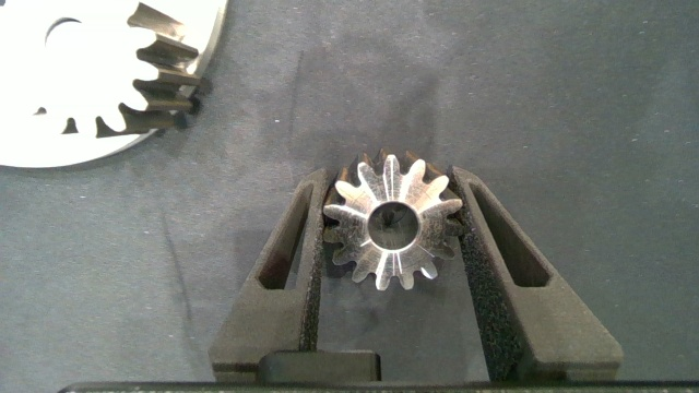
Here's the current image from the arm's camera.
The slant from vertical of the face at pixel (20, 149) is 86°.
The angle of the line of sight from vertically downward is 14°.
